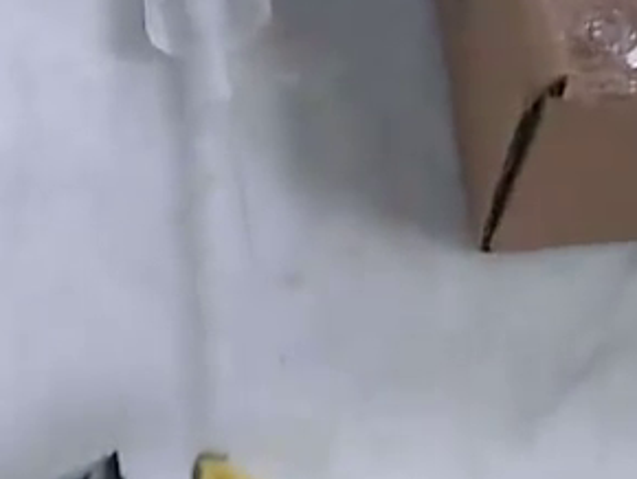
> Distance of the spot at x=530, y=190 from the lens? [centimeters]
Estimated at 15.7 centimeters.
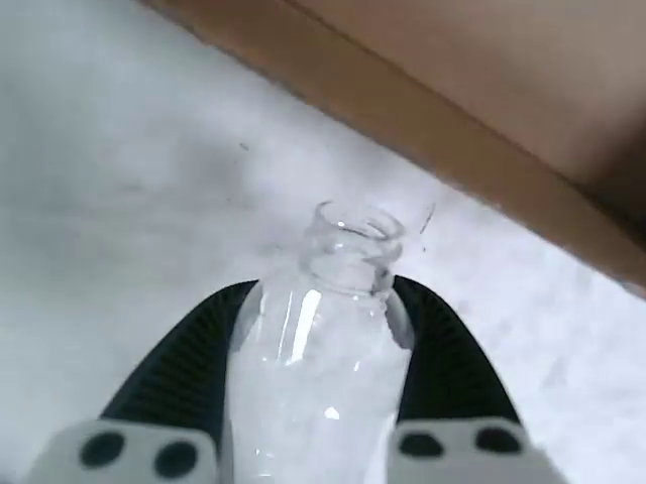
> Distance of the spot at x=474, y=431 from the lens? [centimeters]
Estimated at 7.7 centimeters.
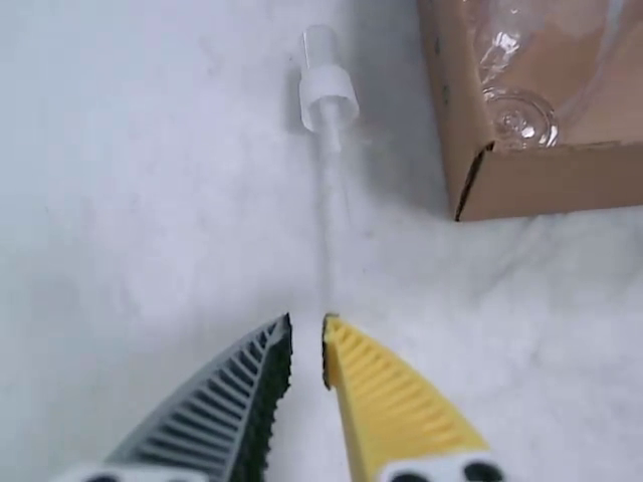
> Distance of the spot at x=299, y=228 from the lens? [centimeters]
Estimated at 17.8 centimeters.
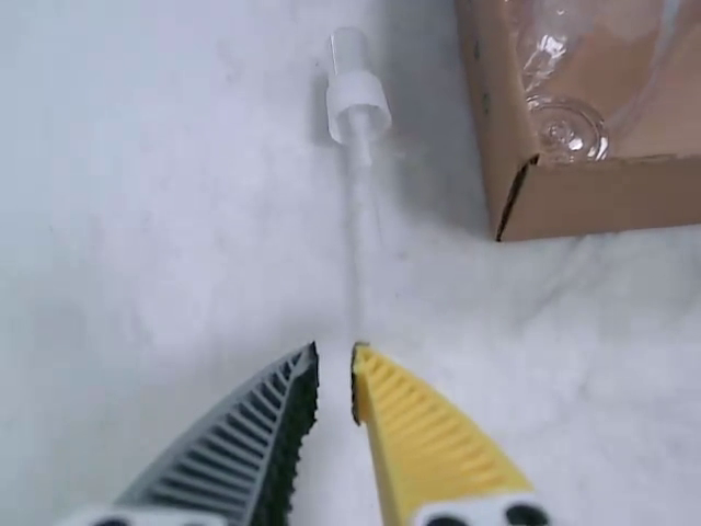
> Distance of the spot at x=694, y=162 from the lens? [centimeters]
Estimated at 12.7 centimeters.
